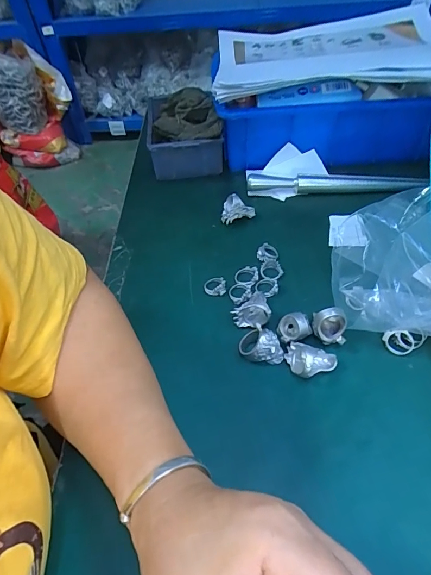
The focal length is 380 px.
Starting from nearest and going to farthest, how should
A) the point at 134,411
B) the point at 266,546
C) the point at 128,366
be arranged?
the point at 266,546, the point at 134,411, the point at 128,366

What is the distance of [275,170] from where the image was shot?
48.1 centimetres

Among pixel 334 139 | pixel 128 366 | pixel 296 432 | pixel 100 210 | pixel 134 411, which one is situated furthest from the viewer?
pixel 100 210

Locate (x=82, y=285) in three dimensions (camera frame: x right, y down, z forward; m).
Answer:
(-0.098, -0.001, 0.277)

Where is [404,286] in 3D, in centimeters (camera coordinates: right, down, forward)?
(15.2, -0.1, 30.3)

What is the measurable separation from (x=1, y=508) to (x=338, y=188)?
0.432 meters

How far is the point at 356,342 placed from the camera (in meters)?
0.321

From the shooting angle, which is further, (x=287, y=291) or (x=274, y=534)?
(x=287, y=291)

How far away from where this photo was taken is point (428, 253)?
302mm

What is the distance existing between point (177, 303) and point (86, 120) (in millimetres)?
2567

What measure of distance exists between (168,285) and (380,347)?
20.4cm

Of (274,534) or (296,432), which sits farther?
(296,432)

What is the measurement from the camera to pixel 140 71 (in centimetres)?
240.3

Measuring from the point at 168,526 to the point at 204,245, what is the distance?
291 millimetres

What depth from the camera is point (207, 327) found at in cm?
33.9

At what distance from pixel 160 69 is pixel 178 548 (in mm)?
2466

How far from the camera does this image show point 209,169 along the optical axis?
0.498 metres

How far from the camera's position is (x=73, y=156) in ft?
7.230

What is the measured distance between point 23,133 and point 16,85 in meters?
0.330

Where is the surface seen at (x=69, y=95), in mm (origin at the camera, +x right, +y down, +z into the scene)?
(-941, -1235, 2417)

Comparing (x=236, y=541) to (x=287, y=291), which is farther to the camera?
(x=287, y=291)

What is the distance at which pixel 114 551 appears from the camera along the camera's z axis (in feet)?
0.750

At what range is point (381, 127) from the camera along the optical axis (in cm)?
45.5
